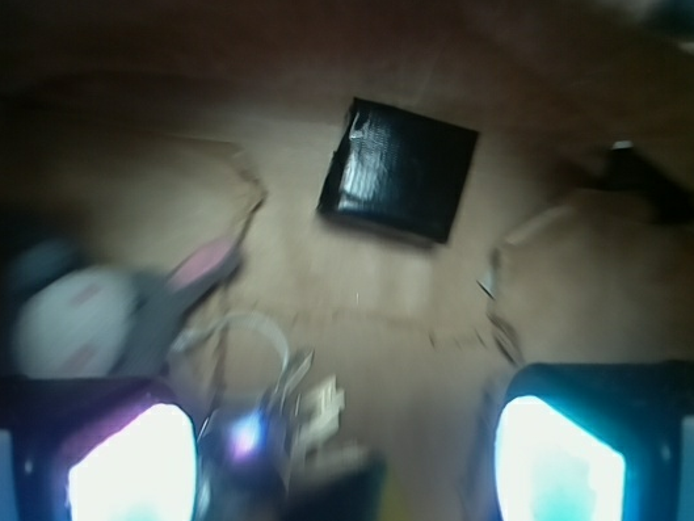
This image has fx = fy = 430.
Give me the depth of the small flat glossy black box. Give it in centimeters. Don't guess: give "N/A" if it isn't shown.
14.7 cm

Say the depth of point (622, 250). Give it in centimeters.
17.4 cm

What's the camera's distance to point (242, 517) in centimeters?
14.7 cm

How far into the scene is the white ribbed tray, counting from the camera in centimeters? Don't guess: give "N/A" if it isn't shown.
N/A

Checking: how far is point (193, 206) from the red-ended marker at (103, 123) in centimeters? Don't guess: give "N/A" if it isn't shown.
N/A

